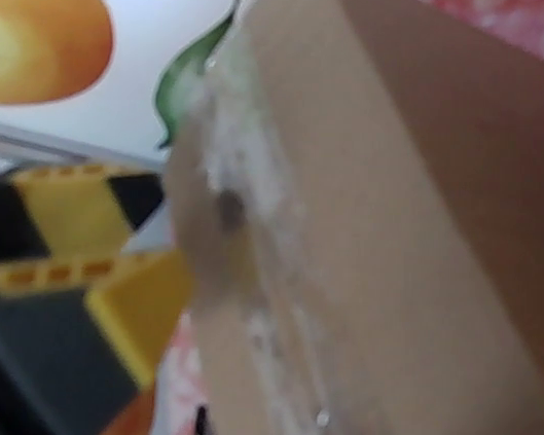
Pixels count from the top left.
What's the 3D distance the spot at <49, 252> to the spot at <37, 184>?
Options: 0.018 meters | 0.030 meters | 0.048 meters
0.030 meters
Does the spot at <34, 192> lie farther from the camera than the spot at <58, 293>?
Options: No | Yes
Yes
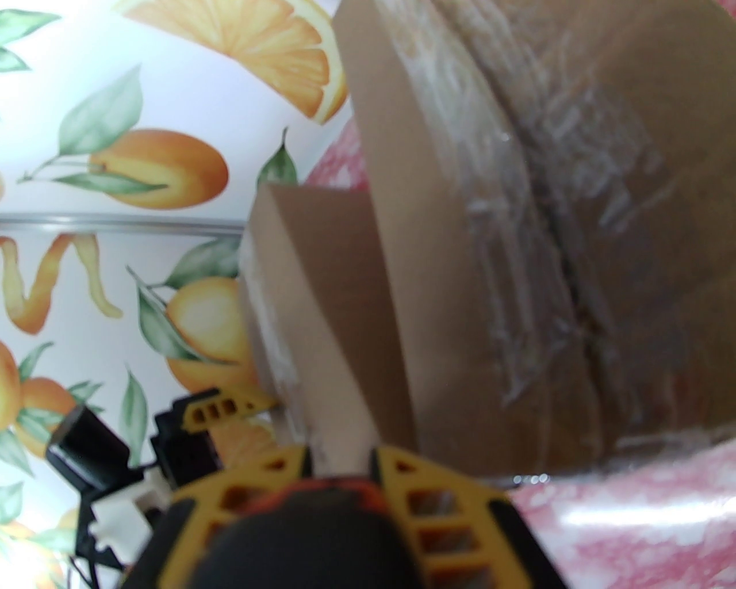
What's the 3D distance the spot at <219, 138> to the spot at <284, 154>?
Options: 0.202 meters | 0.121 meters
0.121 meters
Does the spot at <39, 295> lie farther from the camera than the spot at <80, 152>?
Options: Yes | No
Yes
